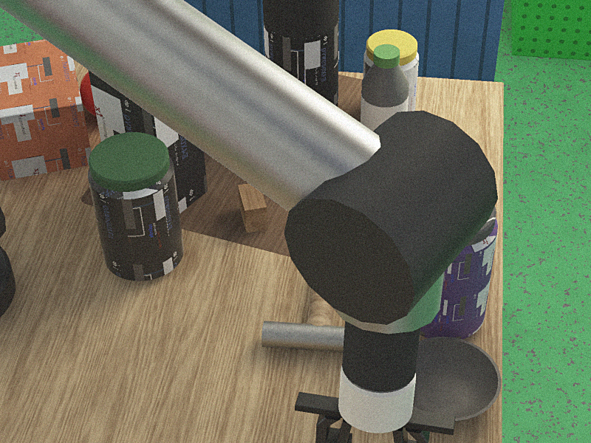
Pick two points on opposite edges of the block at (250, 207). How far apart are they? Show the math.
Physical size ≈ 2.9 cm
Edge pixels: (240, 209), (266, 205)
Size in pixels = √((266 − 240)² + (209 − 205)²) = 26 px
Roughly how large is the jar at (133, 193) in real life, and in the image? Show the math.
Physical size ≈ 15.9 cm
Edge pixels: (126, 133), (144, 279)
Size in pixels = √((144 − 126)² + (279 − 133)²) = 147 px
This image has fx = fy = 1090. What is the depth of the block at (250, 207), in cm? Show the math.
Distance from the camera = focal length × physical size / size in pixels = 1090 × 2.9 / 26 = 121.6 cm
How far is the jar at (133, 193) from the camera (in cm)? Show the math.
Distance from the camera = focal length × physical size / size in pixels = 1090 × 15.9 / 147 = 117.9 cm
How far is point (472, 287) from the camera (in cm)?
105.2
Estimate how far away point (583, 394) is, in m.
2.018
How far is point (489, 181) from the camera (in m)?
0.727
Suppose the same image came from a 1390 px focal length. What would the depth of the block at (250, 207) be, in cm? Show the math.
Distance from the camera = focal length × physical size / size in pixels = 1390 × 2.9 / 26 = 155.0 cm
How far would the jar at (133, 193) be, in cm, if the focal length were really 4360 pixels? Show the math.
Distance from the camera = focal length × physical size / size in pixels = 4360 × 15.9 / 147 = 471.6 cm
